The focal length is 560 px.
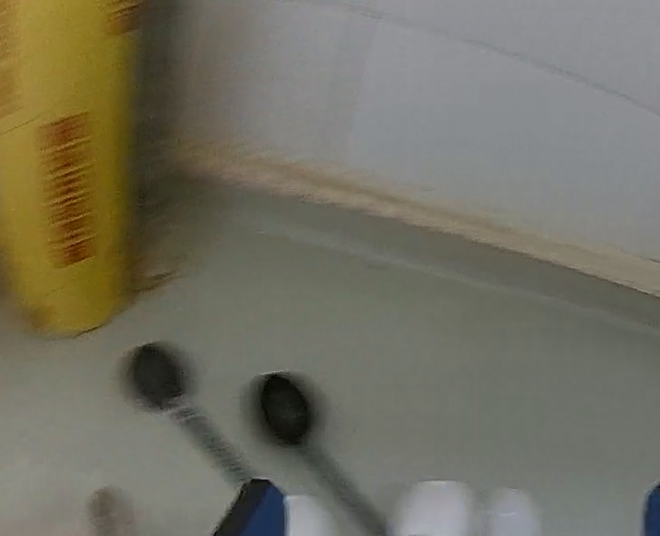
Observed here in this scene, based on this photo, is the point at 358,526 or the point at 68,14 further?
the point at 358,526

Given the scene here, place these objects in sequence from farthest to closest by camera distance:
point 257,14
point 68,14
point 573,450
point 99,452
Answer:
point 257,14, point 573,450, point 99,452, point 68,14

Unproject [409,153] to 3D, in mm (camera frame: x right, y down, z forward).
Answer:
(59, -89, 421)

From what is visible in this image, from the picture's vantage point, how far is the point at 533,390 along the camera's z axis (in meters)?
0.372

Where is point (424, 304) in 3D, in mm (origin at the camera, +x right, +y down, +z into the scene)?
(73, 28, 426)

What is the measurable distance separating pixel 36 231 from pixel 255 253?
188 mm

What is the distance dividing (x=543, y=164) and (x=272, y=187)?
0.696ft

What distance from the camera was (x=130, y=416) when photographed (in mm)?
311

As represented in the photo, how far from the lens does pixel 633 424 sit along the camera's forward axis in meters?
0.359

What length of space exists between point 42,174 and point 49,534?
185 millimetres

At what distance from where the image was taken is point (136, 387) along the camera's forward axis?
0.313 metres

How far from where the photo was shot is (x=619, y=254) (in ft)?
1.410

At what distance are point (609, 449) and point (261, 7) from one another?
0.404 m

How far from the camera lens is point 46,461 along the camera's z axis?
0.908ft

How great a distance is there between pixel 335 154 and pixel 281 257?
9.1cm

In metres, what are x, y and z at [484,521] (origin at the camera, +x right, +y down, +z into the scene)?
(0.083, 0.143, 0.281)

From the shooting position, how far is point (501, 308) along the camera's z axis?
436 millimetres

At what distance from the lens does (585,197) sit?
410 millimetres

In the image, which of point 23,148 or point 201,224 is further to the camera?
point 201,224

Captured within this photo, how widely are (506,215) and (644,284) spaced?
137 mm

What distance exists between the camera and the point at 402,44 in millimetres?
372

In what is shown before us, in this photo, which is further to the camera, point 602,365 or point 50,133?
point 602,365

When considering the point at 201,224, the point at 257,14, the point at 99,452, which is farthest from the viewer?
the point at 201,224
